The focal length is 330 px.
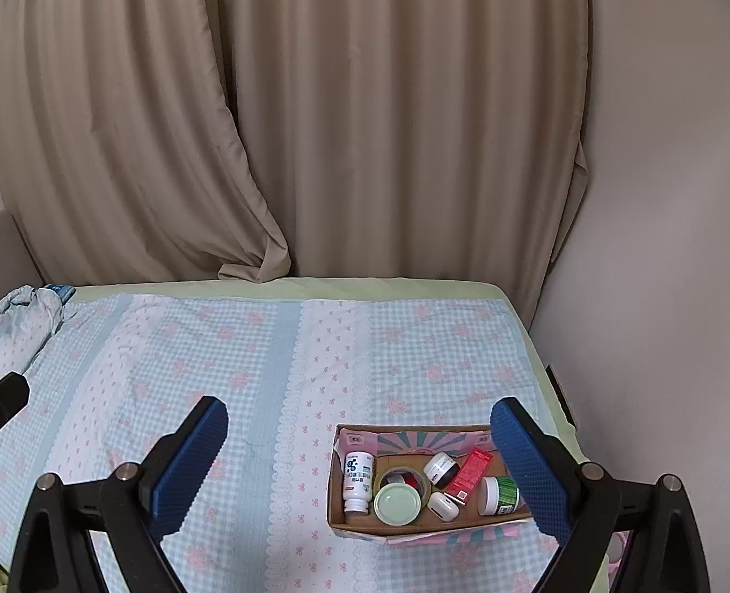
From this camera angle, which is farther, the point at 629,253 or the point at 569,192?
the point at 569,192

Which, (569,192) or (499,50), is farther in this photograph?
(569,192)

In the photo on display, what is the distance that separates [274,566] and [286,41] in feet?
3.296

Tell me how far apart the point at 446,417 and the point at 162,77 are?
0.976 metres

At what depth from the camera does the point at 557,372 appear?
0.865 m

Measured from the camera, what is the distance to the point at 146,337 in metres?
0.738

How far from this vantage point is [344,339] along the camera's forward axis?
2.484ft

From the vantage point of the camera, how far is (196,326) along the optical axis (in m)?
0.777

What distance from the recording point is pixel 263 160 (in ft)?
2.471

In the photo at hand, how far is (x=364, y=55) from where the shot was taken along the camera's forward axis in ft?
1.933

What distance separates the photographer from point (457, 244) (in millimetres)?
955

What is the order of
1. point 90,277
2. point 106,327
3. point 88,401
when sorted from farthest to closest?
1. point 90,277
2. point 106,327
3. point 88,401

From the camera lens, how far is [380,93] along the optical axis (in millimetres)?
649

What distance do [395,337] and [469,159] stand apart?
19.51 inches

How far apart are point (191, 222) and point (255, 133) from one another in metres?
0.315

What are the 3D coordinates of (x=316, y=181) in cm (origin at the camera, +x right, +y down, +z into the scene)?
(-12.1, -29.1, 79.6)

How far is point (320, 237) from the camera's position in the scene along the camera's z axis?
90.8cm

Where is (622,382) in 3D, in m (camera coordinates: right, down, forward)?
(0.612, 0.198, 0.587)

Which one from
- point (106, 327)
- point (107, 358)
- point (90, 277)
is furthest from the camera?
point (90, 277)

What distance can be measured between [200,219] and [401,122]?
59.9 cm

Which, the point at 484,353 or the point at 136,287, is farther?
the point at 136,287

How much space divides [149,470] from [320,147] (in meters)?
0.789

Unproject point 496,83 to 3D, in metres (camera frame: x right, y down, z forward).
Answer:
(0.320, -0.514, 0.631)
